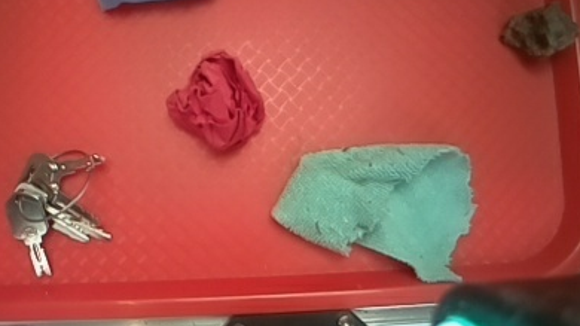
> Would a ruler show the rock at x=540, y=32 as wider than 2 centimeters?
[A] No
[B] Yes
[B] Yes
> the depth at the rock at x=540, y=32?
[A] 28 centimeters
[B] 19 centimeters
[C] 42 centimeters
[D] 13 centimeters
[A] 28 centimeters
